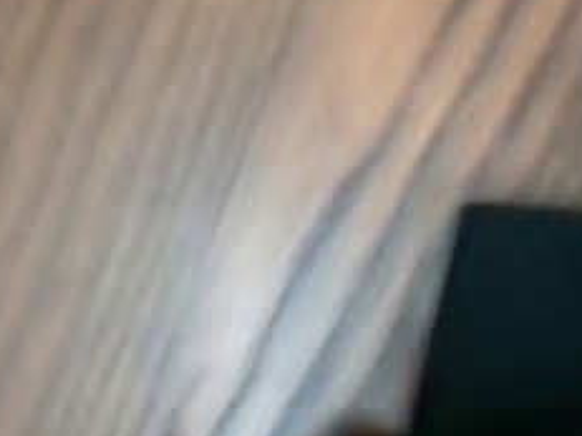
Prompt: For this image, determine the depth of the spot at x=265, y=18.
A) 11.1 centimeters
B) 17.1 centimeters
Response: B

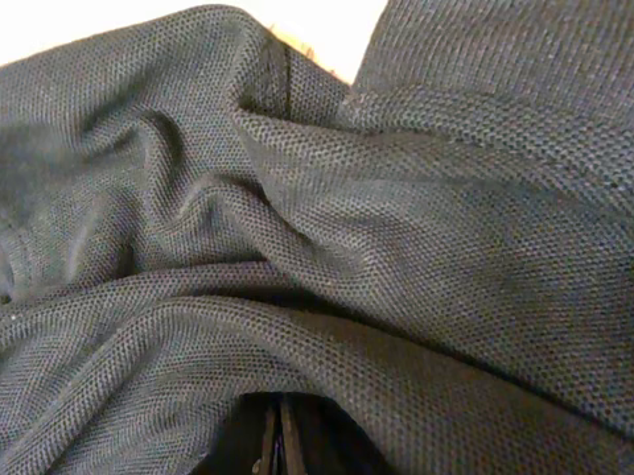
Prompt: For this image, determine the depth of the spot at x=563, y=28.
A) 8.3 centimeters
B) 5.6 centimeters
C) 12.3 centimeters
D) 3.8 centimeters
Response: A

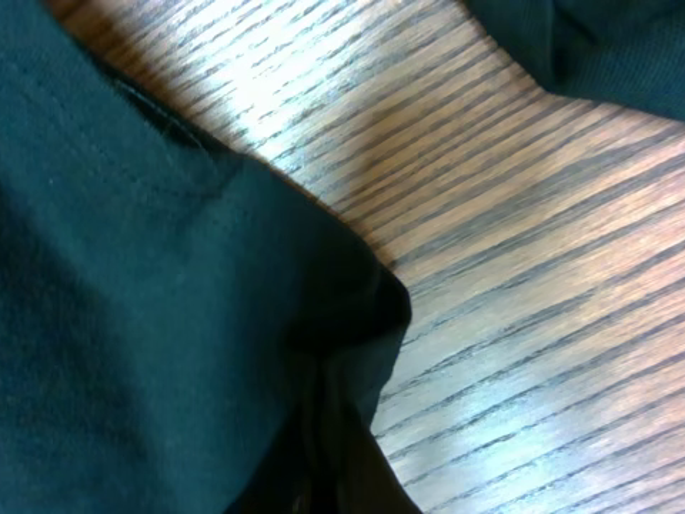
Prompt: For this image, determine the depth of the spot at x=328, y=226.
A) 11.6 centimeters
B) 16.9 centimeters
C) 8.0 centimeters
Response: A

